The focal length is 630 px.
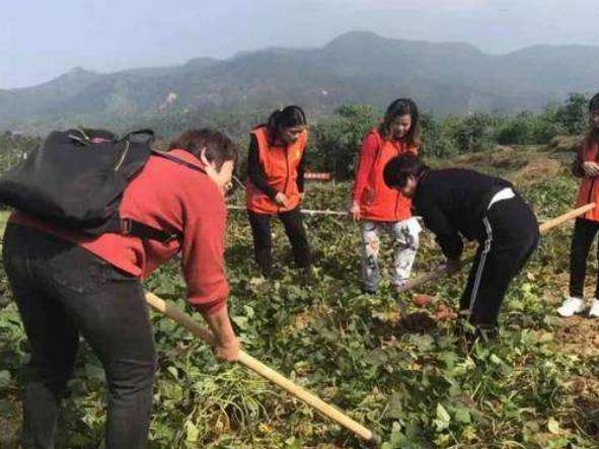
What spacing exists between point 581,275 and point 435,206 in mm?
1894

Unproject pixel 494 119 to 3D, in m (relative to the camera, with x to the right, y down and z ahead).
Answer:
(23.05, -12.49, 75.52)

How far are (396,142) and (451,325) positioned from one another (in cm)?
154

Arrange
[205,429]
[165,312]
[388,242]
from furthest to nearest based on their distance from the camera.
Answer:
1. [388,242]
2. [205,429]
3. [165,312]

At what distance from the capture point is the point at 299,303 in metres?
5.03

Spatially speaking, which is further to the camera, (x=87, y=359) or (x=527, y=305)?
(x=527, y=305)

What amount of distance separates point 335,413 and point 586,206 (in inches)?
113

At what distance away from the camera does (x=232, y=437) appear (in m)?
3.21

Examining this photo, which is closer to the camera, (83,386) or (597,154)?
(83,386)

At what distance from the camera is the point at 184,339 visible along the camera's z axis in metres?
4.00

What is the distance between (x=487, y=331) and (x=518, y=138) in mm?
67065

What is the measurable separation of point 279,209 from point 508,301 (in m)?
2.06

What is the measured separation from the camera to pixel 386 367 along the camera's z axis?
373cm

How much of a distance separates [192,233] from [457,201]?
223cm

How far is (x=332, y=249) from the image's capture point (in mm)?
7252

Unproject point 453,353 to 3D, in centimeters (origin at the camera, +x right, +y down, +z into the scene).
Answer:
(95, 79, 392)

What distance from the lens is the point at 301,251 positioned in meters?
5.95

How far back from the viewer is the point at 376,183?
204 inches

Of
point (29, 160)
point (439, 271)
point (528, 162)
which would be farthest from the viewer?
point (528, 162)

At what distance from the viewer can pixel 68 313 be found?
2.26 metres

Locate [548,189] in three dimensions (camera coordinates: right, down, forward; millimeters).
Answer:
(5219, -743, 13366)

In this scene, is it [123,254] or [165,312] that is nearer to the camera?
[123,254]

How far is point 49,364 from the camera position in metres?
2.58
